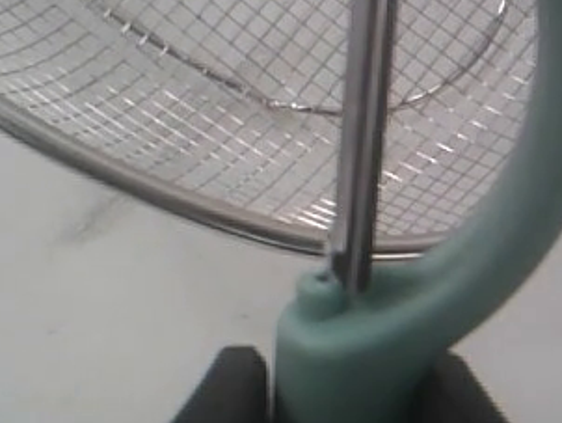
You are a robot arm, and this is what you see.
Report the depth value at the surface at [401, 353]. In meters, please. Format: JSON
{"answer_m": 0.110}
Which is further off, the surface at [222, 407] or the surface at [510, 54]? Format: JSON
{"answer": "surface at [510, 54]"}
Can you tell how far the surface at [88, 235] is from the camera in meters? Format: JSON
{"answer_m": 0.277}
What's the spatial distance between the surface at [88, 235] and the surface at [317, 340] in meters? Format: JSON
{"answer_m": 0.178}
